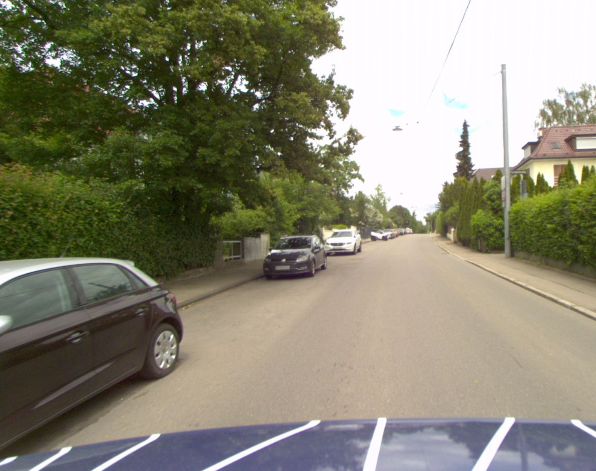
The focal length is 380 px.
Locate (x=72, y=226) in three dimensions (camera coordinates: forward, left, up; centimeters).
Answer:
(853, 415, 19)

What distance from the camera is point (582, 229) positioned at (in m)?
8.77

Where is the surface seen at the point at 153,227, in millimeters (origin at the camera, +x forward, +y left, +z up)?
(10862, 3494, 214)

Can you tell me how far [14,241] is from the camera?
7.30 meters

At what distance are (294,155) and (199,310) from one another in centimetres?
590

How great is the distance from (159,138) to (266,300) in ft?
15.5

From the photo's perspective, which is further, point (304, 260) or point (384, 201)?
point (384, 201)

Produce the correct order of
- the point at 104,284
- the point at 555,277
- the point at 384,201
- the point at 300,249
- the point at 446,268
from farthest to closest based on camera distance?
1. the point at 384,201
2. the point at 446,268
3. the point at 300,249
4. the point at 555,277
5. the point at 104,284

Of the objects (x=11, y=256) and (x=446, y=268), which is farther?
(x=446, y=268)

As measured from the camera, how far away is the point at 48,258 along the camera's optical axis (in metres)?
7.72

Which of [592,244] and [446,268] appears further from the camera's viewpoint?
[446,268]

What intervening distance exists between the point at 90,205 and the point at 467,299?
27.9 ft

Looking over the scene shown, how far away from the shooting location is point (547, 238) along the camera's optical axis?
11228 mm

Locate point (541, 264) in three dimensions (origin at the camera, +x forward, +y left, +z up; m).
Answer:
(12.36, -9.05, -1.08)

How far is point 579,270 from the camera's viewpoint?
9509mm

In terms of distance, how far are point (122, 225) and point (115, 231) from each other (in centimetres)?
22

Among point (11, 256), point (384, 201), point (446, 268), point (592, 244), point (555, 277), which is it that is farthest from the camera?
point (384, 201)

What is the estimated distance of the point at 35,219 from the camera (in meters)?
7.79

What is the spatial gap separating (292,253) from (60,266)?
6518mm

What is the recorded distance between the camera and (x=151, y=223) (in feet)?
34.4

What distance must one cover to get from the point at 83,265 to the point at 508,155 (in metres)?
16.0

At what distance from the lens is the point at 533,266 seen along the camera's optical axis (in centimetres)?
1254

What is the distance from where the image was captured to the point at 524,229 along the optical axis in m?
13.5
